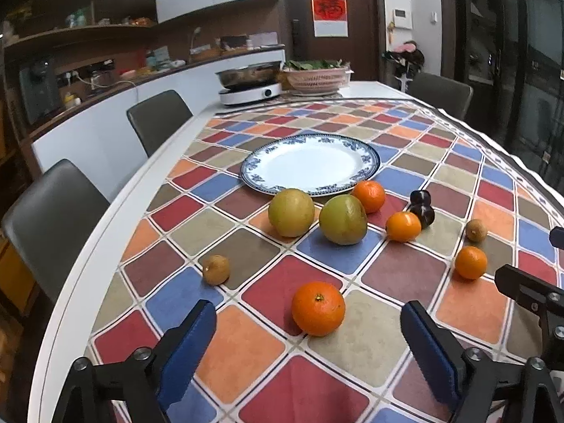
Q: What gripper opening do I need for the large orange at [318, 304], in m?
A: 0.038 m
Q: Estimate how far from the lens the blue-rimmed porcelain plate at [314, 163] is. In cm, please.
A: 38.7 cm
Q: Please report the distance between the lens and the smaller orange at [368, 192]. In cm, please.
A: 26.8 cm
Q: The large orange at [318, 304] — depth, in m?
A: 0.168 m
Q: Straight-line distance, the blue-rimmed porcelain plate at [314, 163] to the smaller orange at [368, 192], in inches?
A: 5.8 in
